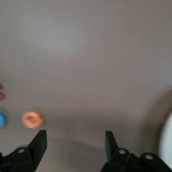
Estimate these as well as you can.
Please report the distance between the lens and point (129, 163). Measure in centimeters.
Answer:
Point (129, 163) sits about 10 centimetres away.
Please report the distance between the lens and point (55, 104). Measure in centimeters.
Answer:
Point (55, 104) sits about 22 centimetres away.
Please report the distance between the lens and point (83, 129). Measure in centimeters.
Answer:
Point (83, 129) sits about 22 centimetres away.
Please report the distance between the lens and point (62, 98). Measure in centimeters.
Answer:
Point (62, 98) sits about 21 centimetres away.
Please report the distance between the lens and point (50, 41). Measure in centimeters.
Answer:
Point (50, 41) sits about 21 centimetres away.
Please report the distance between the lens and point (73, 125). Measure in centimeters.
Answer:
Point (73, 125) sits about 22 centimetres away.
Say the depth of point (16, 40). Measure in centimeters.
Answer:
I'd estimate 21 centimetres.
